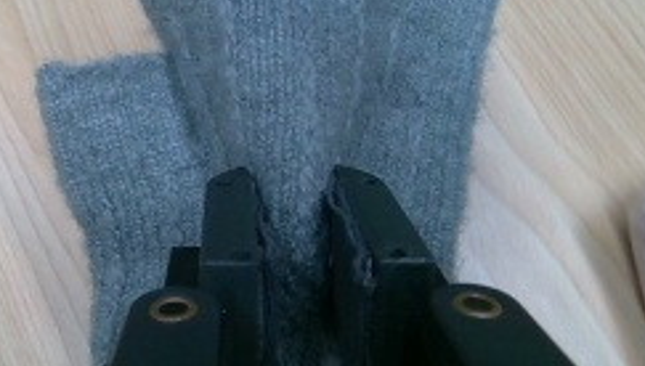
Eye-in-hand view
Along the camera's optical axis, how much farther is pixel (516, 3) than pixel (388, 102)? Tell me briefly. 2.5 cm, approximately.
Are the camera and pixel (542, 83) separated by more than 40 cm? no
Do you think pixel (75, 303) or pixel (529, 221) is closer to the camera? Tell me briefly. pixel (75, 303)
